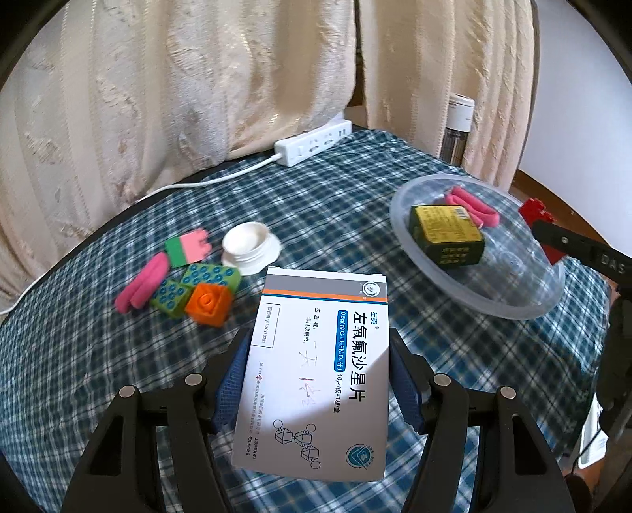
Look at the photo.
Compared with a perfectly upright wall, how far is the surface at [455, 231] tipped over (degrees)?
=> 84
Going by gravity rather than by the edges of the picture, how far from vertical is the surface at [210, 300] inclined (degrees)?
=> 85
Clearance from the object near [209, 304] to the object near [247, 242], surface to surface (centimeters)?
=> 3.8
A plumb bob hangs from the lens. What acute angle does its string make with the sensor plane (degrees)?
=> 46
